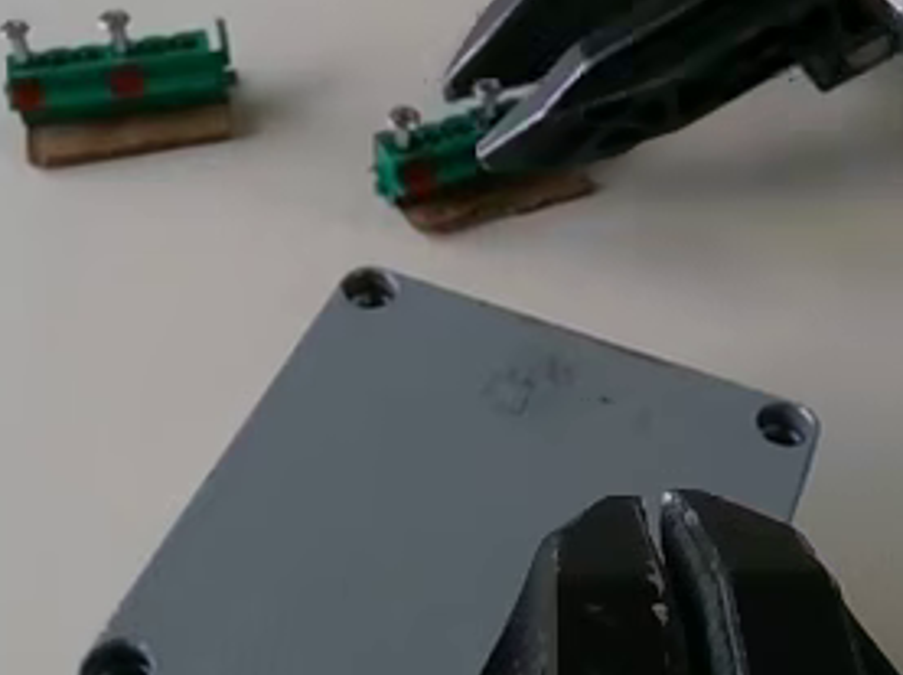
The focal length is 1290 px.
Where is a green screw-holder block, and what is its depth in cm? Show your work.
Location: (96, 83)
Endpoints: (9, 95), (228, 61)
Apparent span = sqrt((228 - 9)**2 + (95 - 61)**2) = 222 px
Real span ~ 4.7 cm
Distance = focal length * real span / apparent span = 1290 * 4.7 / 222 = 27.3 cm
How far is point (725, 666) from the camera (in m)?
0.070
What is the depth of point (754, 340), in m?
0.248
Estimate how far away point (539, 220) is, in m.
0.275
